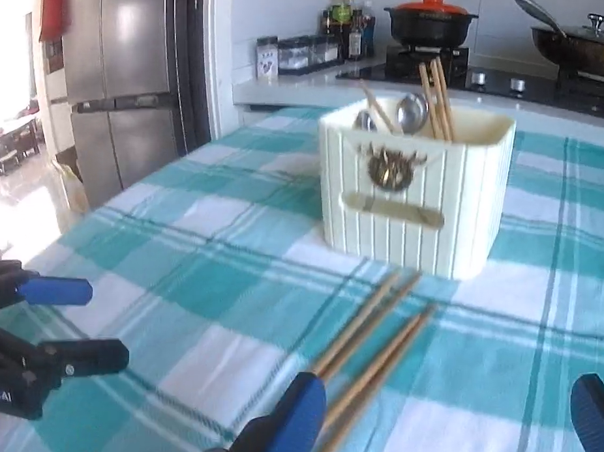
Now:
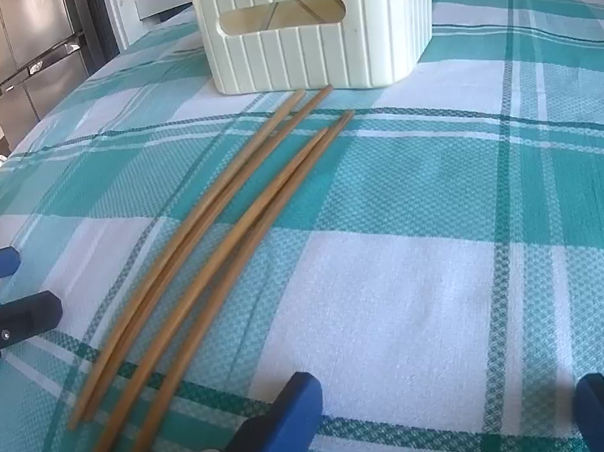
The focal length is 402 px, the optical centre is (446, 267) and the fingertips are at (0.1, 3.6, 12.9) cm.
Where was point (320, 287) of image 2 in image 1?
[414, 435]
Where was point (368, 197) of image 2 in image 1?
[447, 377]
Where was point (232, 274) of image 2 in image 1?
[356, 415]
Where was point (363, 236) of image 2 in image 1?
[442, 406]
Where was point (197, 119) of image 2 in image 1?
[312, 268]
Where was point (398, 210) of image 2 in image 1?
[465, 391]
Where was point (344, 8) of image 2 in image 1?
[443, 221]
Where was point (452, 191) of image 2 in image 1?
[500, 383]
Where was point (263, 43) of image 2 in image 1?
[374, 224]
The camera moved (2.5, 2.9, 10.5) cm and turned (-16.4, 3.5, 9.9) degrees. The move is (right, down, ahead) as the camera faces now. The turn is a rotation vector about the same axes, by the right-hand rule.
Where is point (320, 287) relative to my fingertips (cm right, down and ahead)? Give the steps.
Match in image 1: (414, 435)
Lens distortion: small
Without the rotation = (414, 435) rotated by (16.4, -3.5, -9.9) degrees = (410, 317)
Disparity in x = 410 - 320 = 90 px
Pixels from centre = 410 - 446 = -36 px
Depth = (focal length · move right - pixels from centre · move ahead) / disparity = (402 · 2.5 - (-36) · 10.5) / 90 = (1005 - (-378)) / 90 = 1383 / 90 = 15.4 cm
Right of the camera ≈ -5.0 cm
Down from the camera ≈ 0.8 cm
Offset = (right, down, depth) - fingertips = (-5.0, 0.8, 15.4) - (0.1, 3.6, 12.9) = (-5.1, -2.8, 2.5) cm
If I closed now, would that point be between the fingertips? no
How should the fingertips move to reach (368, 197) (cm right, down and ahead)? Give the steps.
Match in image 1: (447, 377)
Lens distortion: too large to triangulate
Depth ≈ 17.5 cm
Right of the camera ≈ -3.5 cm
Down from the camera ≈ -3.2 cm
Offset = (right, down, depth) - fingertips = (-3.5, -3.2, 17.5) - (0.1, 3.6, 12.9) = (-3.6, -6.8, 4.6) cm
If I closed now, would that point be between the fingertips? no
